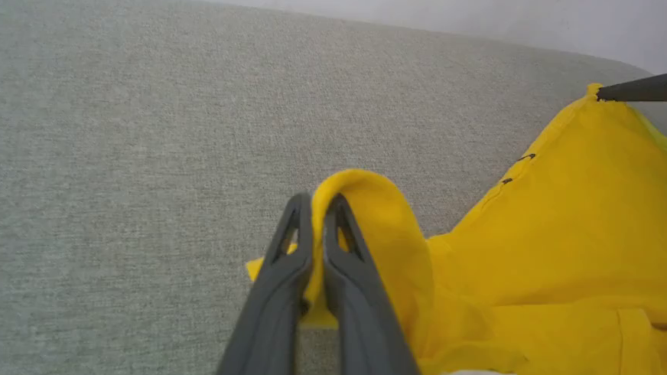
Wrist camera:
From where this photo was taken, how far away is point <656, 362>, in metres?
Roughly 0.165m from the viewpoint.
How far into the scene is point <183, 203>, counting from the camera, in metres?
The camera is 0.181m from point <183, 203>.
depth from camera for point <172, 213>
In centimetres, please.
It's about 17.7cm away.
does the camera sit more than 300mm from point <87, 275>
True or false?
false
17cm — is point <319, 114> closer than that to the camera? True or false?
false
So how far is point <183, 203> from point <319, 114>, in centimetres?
About 10.5cm apart.
